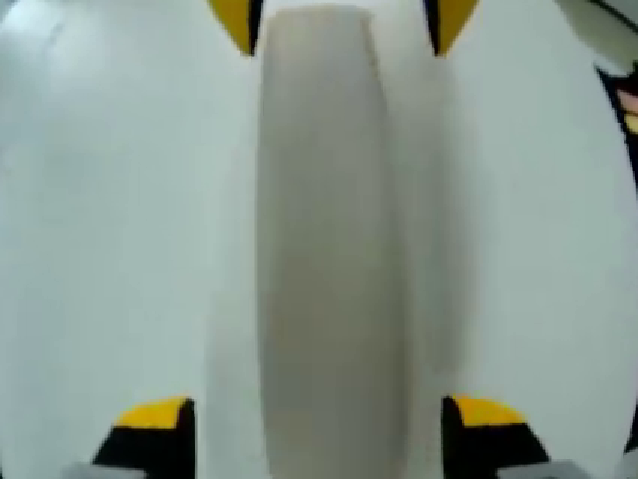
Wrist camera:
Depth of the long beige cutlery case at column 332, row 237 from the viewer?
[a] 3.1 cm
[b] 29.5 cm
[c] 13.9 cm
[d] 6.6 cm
c
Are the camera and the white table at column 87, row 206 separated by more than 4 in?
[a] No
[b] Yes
b
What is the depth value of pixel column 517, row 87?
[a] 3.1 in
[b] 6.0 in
b
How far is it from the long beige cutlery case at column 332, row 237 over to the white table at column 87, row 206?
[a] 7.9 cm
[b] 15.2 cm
b
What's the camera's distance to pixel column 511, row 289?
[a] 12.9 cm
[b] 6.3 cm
a
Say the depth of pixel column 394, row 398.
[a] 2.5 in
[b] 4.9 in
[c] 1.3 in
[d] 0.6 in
b
